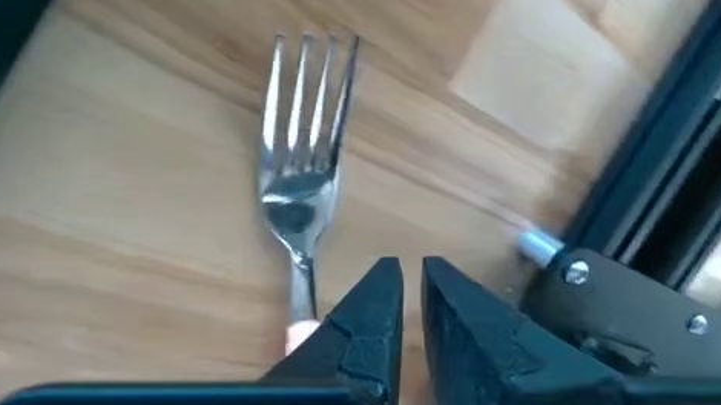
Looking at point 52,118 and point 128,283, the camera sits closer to point 52,118.
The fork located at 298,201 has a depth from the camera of 14.9 centimetres.
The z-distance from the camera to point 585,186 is 20.6 centimetres.
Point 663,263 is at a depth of 22.4 centimetres.
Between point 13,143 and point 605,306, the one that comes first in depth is point 13,143.
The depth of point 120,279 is 14.0 centimetres.
